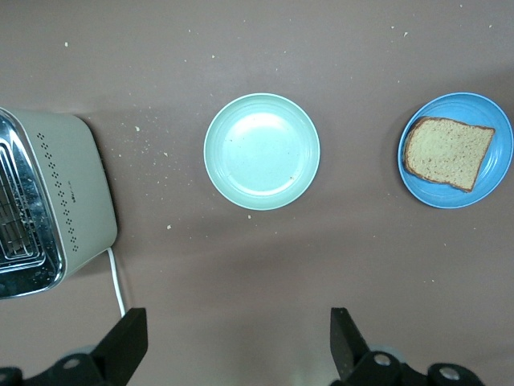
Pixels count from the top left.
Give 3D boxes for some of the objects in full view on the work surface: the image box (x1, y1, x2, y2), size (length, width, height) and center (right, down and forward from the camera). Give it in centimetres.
1. blue plate: [204, 93, 320, 210]; [19.3, 19.3, 1.6]; [0.9, -7.0, 54.5] cm

